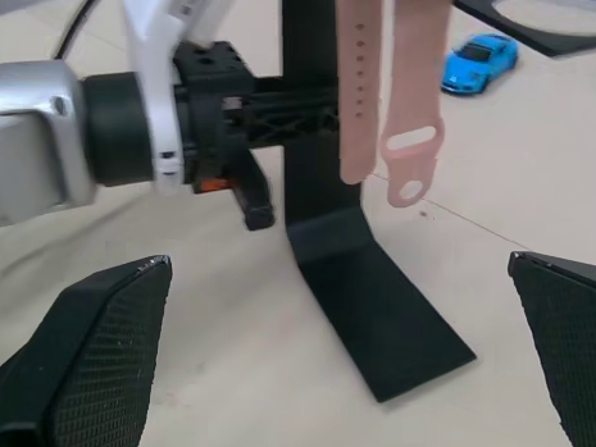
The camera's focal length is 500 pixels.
I want to know how far the point at 467,347 is from the camera.
(a) 24.6 cm
(b) 45.6 cm
(c) 157.0 cm
(d) 84.6 cm
a
Distance between the point at 422,368 and the straps at 410,80 please
(a) 13.1 cm
(b) 27.5 cm
a
The straps at 410,80 — depth?
(a) 13.4 cm
(b) 19.0 cm
(c) 27.0 cm
b
Next: the point at 183,28 or the point at 422,368, which is closer to the camera?
(a) the point at 422,368
(b) the point at 183,28
b
Note to self: check how much farther the point at 319,55 is from the camera than the point at 71,391.
(a) 7.1 cm
(b) 15.0 cm
b
How far back from the lens is the point at 349,149?
(a) 34.3 cm
(b) 21.2 cm
b
